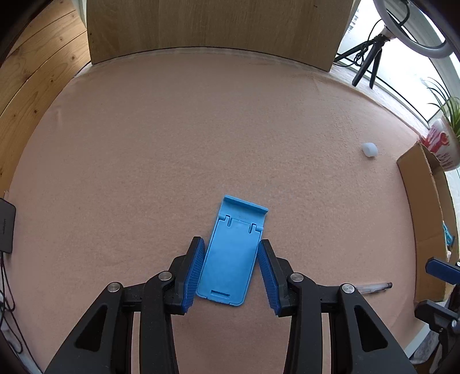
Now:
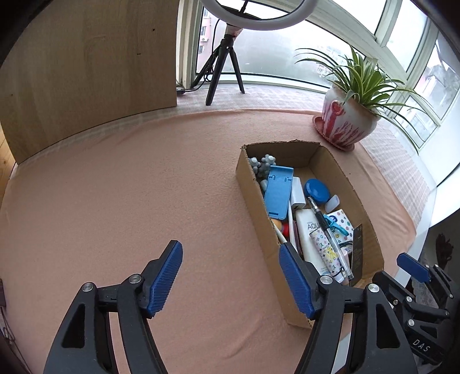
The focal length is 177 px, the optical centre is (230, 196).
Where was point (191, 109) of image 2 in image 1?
[344, 82]
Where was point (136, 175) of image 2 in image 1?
[326, 119]
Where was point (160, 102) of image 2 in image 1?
[318, 61]
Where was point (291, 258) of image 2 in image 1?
on the gripper
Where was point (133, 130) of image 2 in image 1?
[298, 72]
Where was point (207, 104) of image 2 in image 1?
[353, 84]
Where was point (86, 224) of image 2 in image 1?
[268, 148]
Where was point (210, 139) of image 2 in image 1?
[372, 119]
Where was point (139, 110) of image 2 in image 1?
[295, 58]
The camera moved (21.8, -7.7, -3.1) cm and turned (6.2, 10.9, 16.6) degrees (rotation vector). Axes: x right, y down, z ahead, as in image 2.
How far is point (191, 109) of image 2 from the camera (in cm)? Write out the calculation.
In image 1: (344, 82)
Lens distortion: too large to triangulate
Depth by eye ≈ 38.8 cm
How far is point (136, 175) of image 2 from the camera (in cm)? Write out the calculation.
In image 1: (326, 119)
Lens distortion: too large to triangulate
Depth by eye ≈ 26.8 cm
